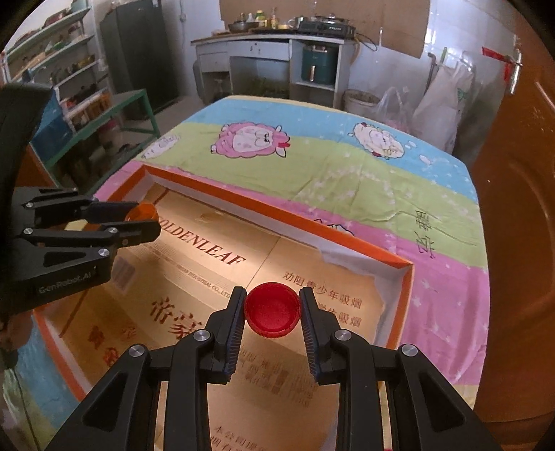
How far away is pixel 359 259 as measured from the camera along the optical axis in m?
0.17

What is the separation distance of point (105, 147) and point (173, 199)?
6.446ft

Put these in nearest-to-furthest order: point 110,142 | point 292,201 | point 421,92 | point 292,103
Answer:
point 292,201 < point 292,103 < point 421,92 < point 110,142

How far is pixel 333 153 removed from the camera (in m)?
0.28

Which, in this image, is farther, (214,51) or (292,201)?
(214,51)

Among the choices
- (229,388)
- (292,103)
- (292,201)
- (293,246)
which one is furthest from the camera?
(292,103)

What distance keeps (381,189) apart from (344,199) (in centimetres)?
5.4

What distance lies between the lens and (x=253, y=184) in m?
0.24

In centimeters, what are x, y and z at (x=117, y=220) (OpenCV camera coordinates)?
(-13.8, -0.6, 15.5)

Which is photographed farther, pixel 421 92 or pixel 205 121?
pixel 421 92

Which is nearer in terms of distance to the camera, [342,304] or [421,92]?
[342,304]

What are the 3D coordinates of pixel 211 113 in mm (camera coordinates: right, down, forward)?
(-130, -224, 384)

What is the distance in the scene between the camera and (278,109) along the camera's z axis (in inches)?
14.80

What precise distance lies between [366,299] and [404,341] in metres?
0.05

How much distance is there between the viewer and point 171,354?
6.3cm

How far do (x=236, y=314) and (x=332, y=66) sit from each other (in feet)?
5.22

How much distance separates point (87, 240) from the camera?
0.09m

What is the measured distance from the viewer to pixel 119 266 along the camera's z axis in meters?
0.17

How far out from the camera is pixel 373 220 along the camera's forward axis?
0.21 meters

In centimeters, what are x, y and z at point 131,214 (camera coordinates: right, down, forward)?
(-12.8, -1.1, 16.3)

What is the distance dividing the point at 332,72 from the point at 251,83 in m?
0.75

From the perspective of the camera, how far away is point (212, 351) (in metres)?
0.07

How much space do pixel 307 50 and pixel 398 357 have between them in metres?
1.66
